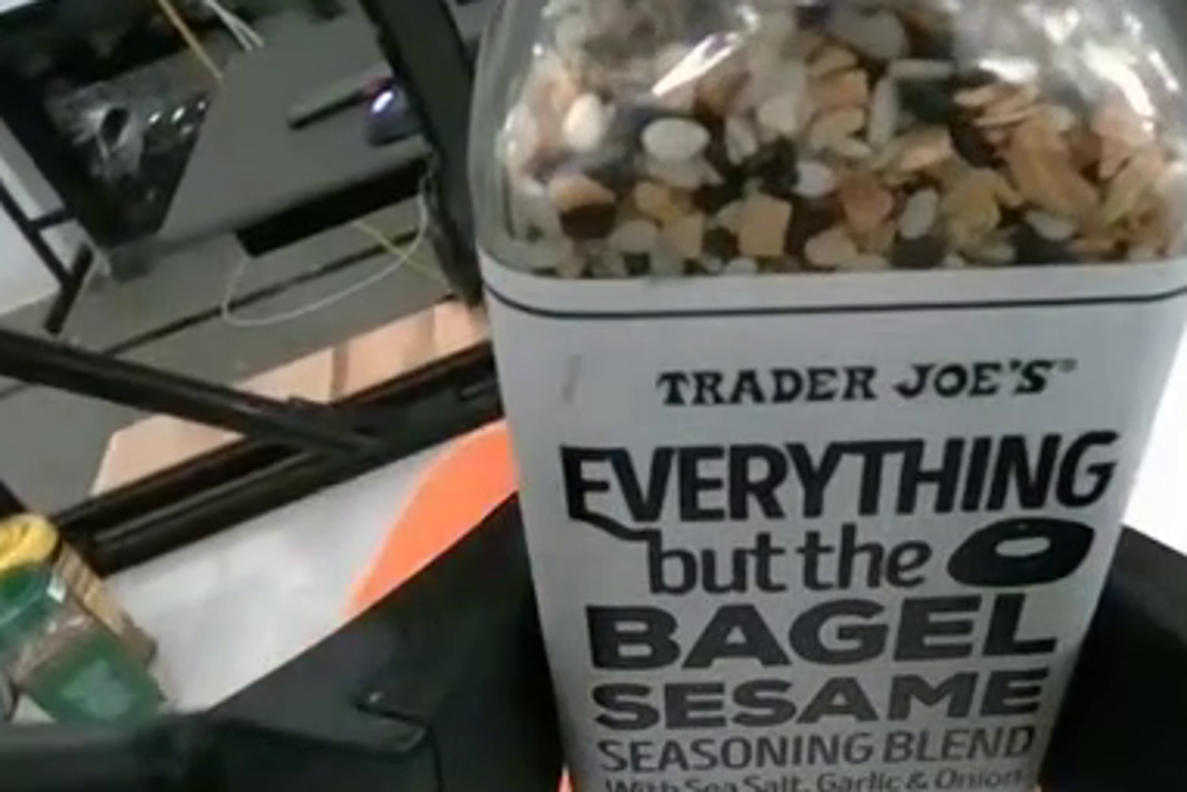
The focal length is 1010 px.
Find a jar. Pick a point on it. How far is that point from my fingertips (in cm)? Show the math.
Where the fingertips would meet: at (807, 515), depth ≈ 10.9 cm
Jar: at (843, 315), depth ≈ 5.9 cm
Forward = object depth - fingertip depth = 5.9 - 10.9 = -5.0 cm
Right of the fingertips ≈ -0.3 cm
Down from the fingertips ≈ -2.0 cm
Total distance = √(forward² + right² + down²) = √((-5.0)² + (-0.3)² + (-2.0)²) = 5.4 cm
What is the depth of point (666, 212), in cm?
5.6
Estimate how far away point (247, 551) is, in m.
0.649
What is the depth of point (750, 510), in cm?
6.8
